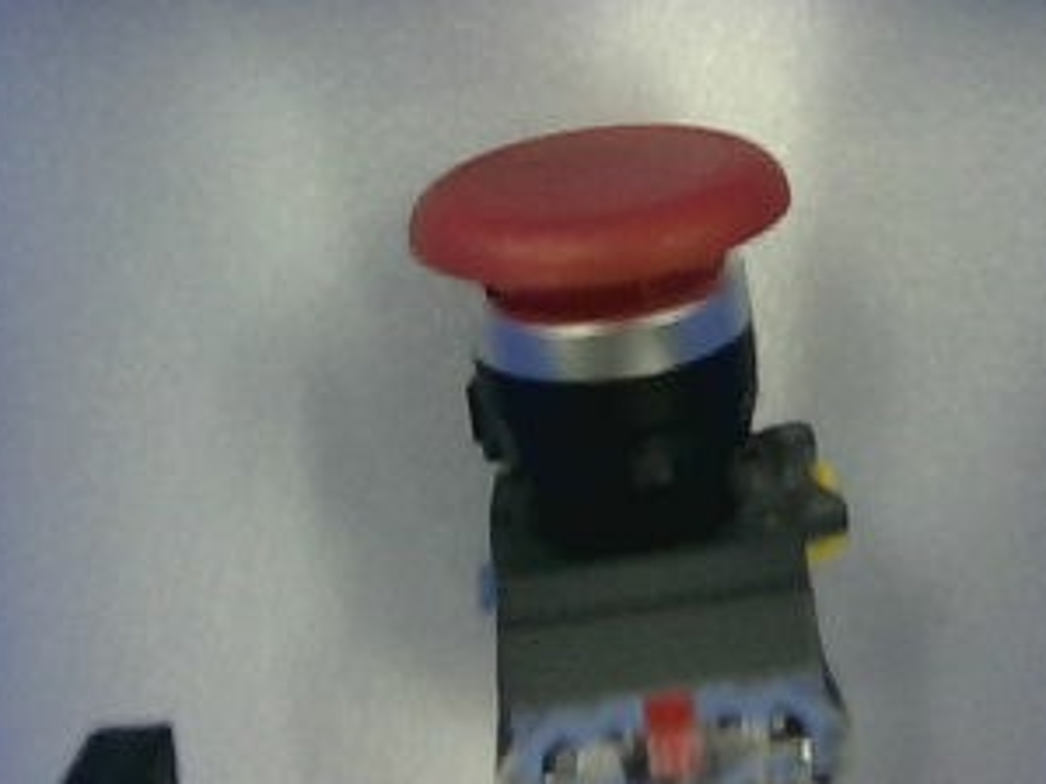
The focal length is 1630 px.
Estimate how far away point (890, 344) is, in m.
0.197
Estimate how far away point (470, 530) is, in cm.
20.0
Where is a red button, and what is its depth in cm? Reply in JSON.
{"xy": [596, 222], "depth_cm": 16.3}
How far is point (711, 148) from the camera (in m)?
0.176
